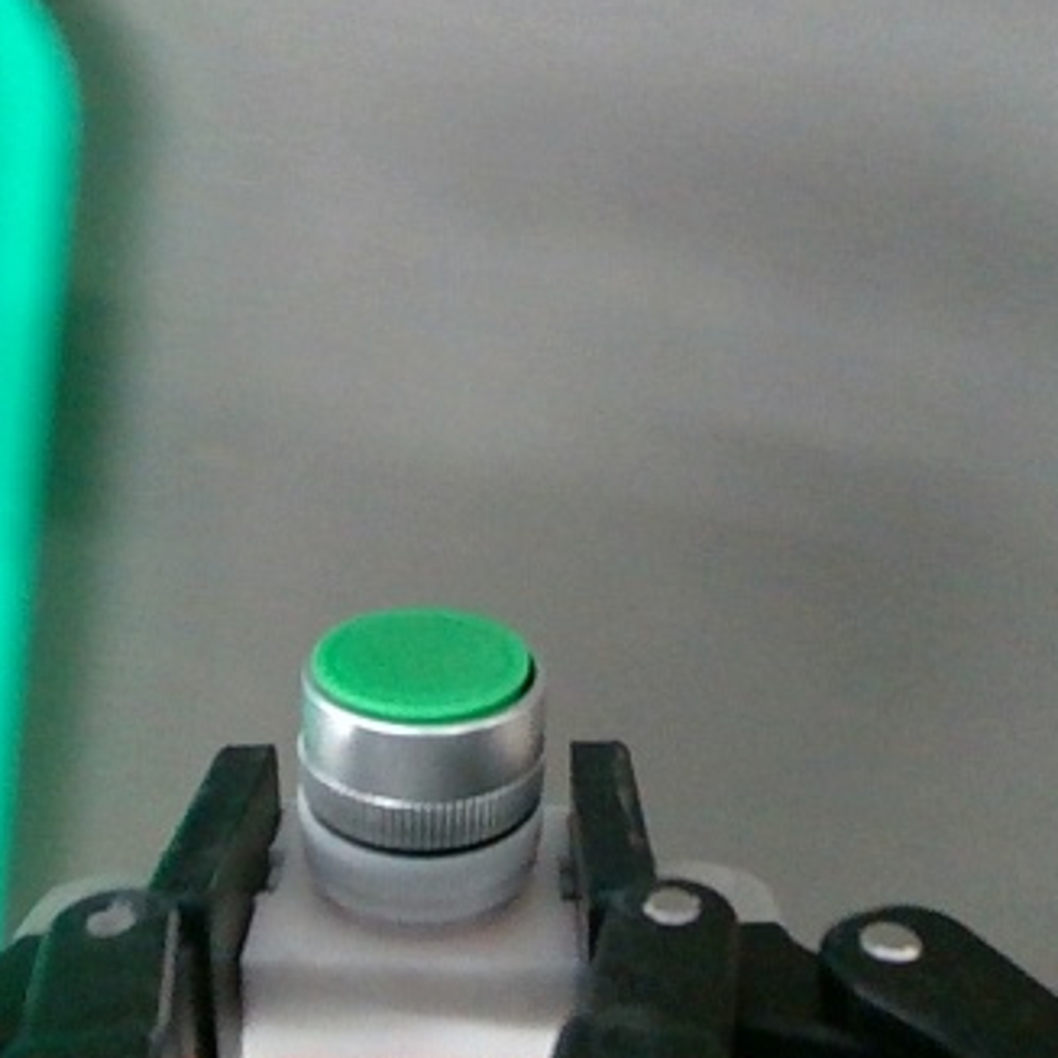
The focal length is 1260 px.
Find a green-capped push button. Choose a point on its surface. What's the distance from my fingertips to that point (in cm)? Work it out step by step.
Where the fingertips would meet: at (426, 869), depth ≈ 16.4 cm
Green-capped push button: at (406, 664), depth ≈ 13.8 cm
Forward = object depth − fingertip depth = 13.8 − 16.4 = -2.6 cm
Right of the fingertips ≈ -0.1 cm
Down from the fingertips ≈ -3.3 cm
Total distance = √(forward² + right² + down²) = √((-2.6)² + (-0.1)² + (-3.3)²) = 4.2 cm
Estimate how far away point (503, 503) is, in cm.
32.1
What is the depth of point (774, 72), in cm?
27.4
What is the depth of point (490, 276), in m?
0.298
